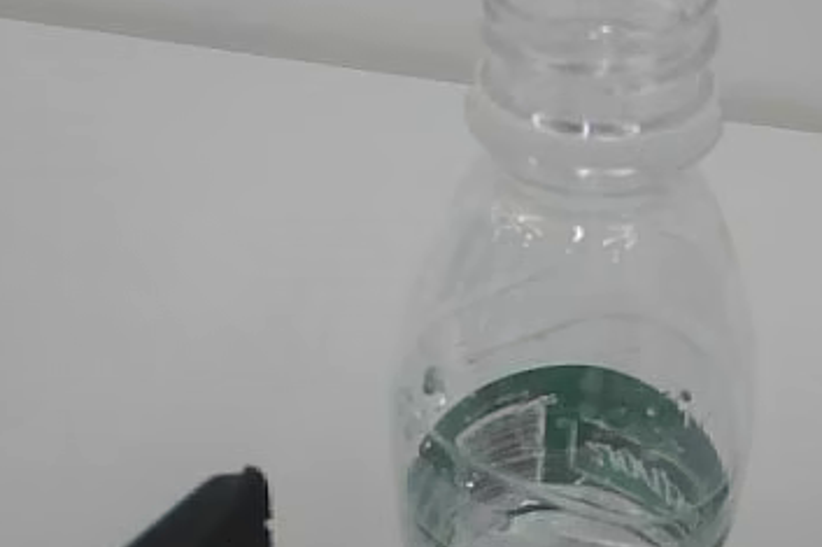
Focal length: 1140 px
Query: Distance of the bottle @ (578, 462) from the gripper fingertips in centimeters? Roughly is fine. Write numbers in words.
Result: five centimetres
